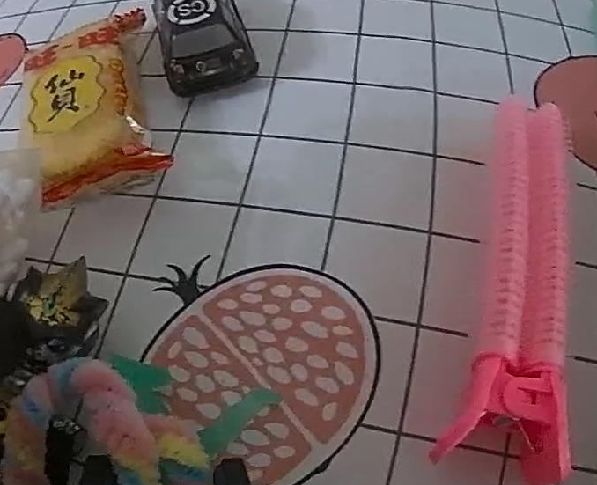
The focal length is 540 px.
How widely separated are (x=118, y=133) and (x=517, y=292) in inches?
4.94

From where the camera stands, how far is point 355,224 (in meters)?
0.163

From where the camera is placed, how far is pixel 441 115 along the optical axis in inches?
7.17

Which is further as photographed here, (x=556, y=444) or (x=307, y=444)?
(x=307, y=444)

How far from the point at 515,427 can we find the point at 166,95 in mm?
165

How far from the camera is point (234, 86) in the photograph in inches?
7.80

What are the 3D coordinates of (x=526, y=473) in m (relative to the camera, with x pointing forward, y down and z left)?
(0.119, 0.054, -0.061)

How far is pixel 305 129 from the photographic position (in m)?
0.184

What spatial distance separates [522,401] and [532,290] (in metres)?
0.027

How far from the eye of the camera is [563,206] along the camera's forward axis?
0.134 metres

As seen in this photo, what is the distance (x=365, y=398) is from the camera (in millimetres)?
137

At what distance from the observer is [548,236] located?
0.130m

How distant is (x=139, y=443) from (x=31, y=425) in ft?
0.089

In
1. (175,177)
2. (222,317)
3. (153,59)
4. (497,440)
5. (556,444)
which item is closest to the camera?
(556,444)

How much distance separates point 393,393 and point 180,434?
5.7 cm

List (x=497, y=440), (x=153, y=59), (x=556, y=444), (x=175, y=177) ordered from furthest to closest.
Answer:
(x=153, y=59), (x=175, y=177), (x=497, y=440), (x=556, y=444)

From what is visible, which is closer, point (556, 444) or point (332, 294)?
point (556, 444)

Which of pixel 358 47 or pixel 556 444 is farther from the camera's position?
pixel 358 47

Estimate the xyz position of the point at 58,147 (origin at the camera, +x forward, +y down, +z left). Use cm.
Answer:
(16.1, -3.3, 7.5)

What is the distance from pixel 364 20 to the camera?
0.693 feet

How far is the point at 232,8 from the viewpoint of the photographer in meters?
0.198

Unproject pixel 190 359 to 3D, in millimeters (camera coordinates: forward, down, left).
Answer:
(146, 33, 30)

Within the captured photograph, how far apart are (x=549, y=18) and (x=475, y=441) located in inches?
7.12
